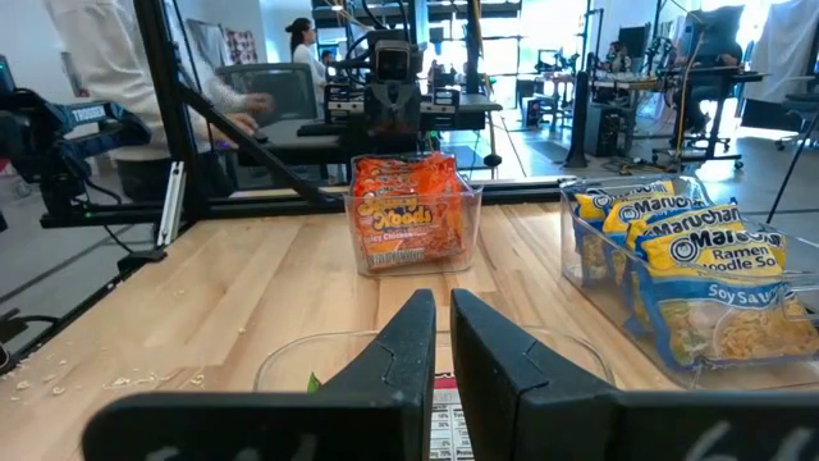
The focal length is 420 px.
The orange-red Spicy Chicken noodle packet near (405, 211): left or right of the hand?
Going by the photo, left.
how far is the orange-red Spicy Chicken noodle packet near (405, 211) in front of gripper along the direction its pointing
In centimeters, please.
The orange-red Spicy Chicken noodle packet near (405, 211): 40.3 centimeters.
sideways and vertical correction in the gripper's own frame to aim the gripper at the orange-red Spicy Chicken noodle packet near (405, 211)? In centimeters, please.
The alignment correction needed for the orange-red Spicy Chicken noodle packet near (405, 211) in gripper coordinates is 1.4 centimeters to the left and 10.2 centimeters down.
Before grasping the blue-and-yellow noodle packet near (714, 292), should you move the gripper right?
yep
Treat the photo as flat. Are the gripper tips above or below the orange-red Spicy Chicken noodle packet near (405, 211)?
In the photo, the gripper tips are below the orange-red Spicy Chicken noodle packet near (405, 211).
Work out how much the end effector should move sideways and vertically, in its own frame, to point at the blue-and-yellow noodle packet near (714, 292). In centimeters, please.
In the gripper's frame, pointing the fingers straight at the blue-and-yellow noodle packet near (714, 292) calls for a shift of 22.8 centimeters to the right and 9.9 centimeters down.
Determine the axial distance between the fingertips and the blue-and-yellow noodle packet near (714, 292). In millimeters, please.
Around 188 millimeters to go.
